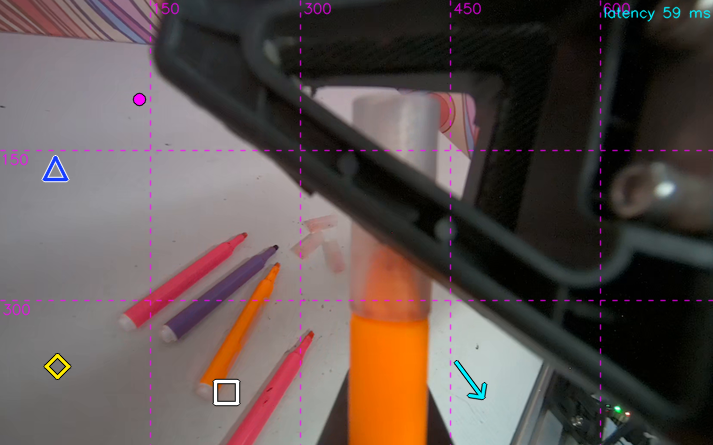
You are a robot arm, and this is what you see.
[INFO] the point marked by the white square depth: 240 millimeters
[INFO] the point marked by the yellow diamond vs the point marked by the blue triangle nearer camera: the point marked by the yellow diamond
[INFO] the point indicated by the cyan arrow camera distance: 308 millimeters
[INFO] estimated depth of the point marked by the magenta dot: 403 millimeters
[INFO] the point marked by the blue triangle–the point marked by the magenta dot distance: 140 millimeters
